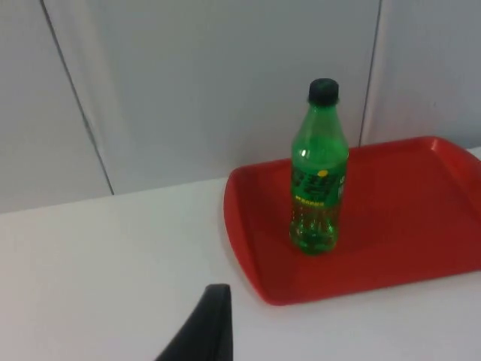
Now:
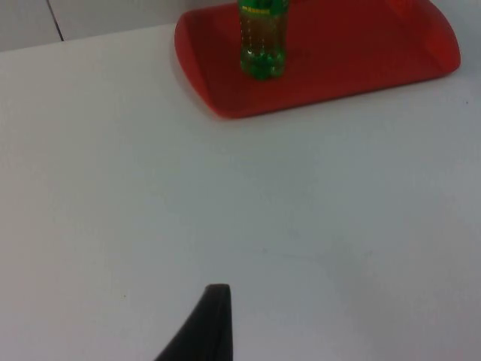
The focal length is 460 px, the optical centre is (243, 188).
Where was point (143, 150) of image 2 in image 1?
hidden
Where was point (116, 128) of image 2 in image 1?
[158, 309]
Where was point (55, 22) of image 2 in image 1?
[108, 178]
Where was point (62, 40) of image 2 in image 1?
[112, 193]
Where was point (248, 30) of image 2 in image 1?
[301, 212]
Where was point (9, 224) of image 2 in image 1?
out of view
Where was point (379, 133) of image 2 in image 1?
[442, 336]
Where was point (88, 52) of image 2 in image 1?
[137, 207]
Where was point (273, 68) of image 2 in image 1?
[325, 244]
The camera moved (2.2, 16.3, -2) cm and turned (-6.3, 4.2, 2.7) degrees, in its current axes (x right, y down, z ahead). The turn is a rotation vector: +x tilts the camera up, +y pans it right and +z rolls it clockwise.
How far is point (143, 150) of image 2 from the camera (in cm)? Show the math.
Same point in image 1: hidden, so can't triangulate
Depth ≈ 55.1 cm
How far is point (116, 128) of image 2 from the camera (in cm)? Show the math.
Same point in image 1: (158, 309)
Lens distortion: small
With the camera's turn undone = (158, 309) rotated by (6.3, -4.2, -2.7) degrees = (130, 262)
Parallax in y = 262 − 128 = 134 px
Pixels from centre = 262 − 188 = 74 px
Depth = (focal length × move down − pixels from centre × move ahead) / parallax = (460 × 16.3 − 74 × (-2)) / 134 = (7498 − (-148)) / 134 = 7646 / 134 = 57.1 cm
